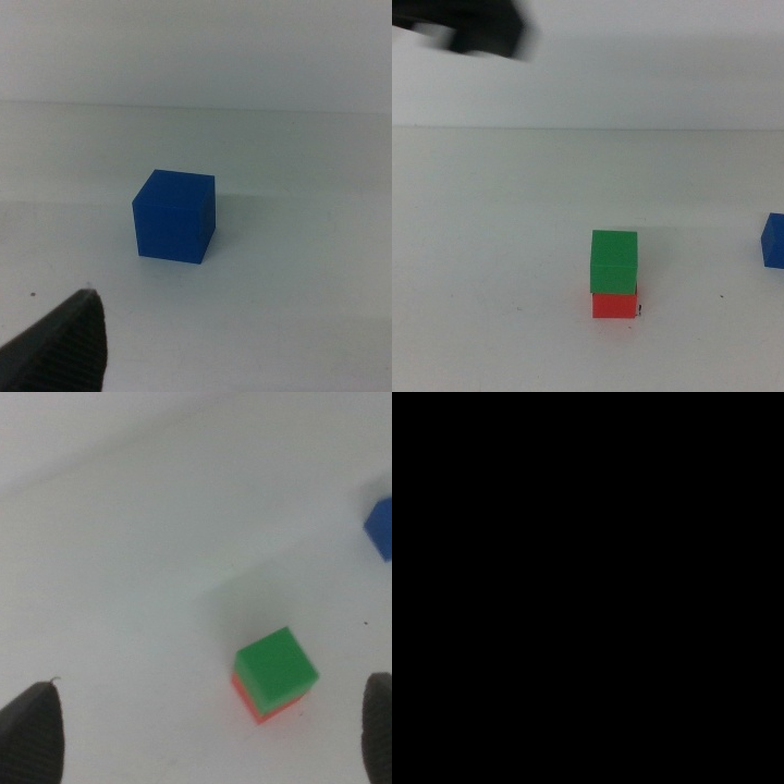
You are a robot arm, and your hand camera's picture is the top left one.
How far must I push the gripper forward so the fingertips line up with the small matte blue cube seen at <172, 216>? 9 in
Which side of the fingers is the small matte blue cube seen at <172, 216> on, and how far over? 2 in to the left
